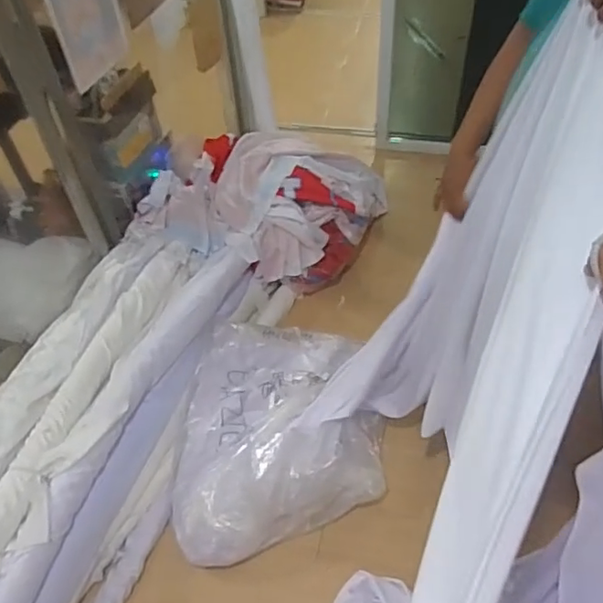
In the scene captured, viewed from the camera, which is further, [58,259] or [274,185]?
[274,185]

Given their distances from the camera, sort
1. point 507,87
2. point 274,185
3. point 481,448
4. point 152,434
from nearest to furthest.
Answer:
1. point 481,448
2. point 507,87
3. point 152,434
4. point 274,185

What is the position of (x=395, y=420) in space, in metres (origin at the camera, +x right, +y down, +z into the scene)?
(0.278, 0.354, 1.631)

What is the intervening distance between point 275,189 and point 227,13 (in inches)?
37.48

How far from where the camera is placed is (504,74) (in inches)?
43.02

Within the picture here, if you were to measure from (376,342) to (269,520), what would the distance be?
535 millimetres

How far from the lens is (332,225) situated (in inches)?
80.01

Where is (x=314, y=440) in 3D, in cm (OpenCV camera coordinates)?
(3.6, 37.7, 148.8)

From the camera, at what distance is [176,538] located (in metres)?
1.511

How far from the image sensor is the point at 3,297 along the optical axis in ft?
5.691

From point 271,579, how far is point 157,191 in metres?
1.332

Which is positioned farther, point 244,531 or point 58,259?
point 58,259

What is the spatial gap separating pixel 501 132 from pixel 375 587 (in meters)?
1.088

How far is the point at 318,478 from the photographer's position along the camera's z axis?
150.3cm

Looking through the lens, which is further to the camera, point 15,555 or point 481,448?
point 15,555

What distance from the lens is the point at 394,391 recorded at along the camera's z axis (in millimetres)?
1494

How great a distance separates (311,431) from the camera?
4.856 feet

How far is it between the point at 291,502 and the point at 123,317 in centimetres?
75.8

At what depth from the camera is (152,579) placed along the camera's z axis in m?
1.467

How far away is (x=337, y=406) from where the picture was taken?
1.497m

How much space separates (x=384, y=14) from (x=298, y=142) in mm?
737

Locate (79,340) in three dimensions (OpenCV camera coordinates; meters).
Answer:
(-0.654, 0.115, 1.623)

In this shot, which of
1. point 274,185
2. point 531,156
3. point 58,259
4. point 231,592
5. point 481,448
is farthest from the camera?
point 274,185
